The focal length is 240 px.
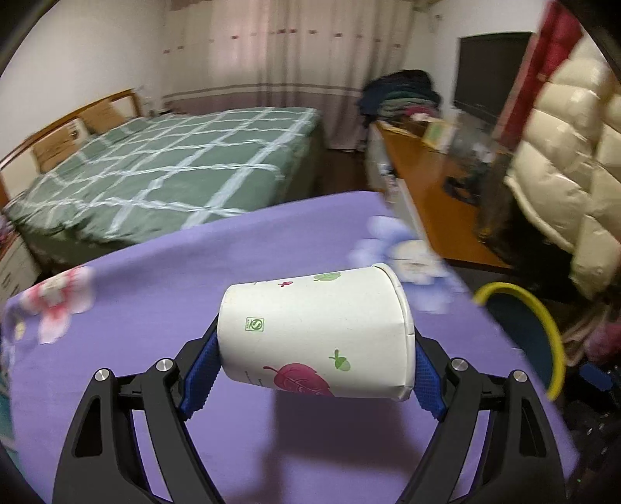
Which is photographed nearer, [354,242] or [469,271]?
[354,242]

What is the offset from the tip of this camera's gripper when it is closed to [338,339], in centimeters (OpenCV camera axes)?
(1.2, -0.2, -4.0)

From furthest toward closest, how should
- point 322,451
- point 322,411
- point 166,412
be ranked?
point 322,411, point 322,451, point 166,412

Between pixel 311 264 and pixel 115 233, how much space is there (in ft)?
2.243

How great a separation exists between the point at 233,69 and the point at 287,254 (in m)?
2.951

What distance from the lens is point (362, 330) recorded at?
0.090 metres

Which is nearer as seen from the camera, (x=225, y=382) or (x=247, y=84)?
(x=225, y=382)

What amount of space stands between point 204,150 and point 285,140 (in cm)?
40.3

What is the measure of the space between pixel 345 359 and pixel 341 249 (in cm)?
18.7

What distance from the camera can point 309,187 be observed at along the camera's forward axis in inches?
54.02

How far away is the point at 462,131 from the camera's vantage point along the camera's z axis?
3.850 ft

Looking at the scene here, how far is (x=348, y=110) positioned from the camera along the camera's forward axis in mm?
2282

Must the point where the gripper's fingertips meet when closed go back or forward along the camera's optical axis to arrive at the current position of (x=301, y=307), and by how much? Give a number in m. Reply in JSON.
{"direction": "back", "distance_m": 0.030}

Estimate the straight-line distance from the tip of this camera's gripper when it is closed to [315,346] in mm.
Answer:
40

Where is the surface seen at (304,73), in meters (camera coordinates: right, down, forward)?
(-0.037, -2.025, 2.072)

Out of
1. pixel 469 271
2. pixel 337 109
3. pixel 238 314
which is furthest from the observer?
pixel 337 109

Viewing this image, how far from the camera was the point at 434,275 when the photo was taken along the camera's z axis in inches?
9.63

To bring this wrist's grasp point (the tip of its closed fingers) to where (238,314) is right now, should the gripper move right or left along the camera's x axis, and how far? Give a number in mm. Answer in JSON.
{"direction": "left", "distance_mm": 30}

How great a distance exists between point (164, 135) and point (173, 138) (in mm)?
205

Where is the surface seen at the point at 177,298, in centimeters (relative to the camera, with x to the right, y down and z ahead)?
(-13.0, 4.2, 21.0)

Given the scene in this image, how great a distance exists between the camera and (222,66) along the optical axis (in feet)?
6.641

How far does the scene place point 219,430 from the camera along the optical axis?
5.20 inches

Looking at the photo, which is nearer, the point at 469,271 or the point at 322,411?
the point at 322,411

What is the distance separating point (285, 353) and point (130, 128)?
2.466 meters

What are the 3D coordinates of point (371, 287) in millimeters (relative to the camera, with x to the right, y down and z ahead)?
(29, 15, 108)

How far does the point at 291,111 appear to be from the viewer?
64.37 inches

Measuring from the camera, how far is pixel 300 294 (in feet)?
0.351
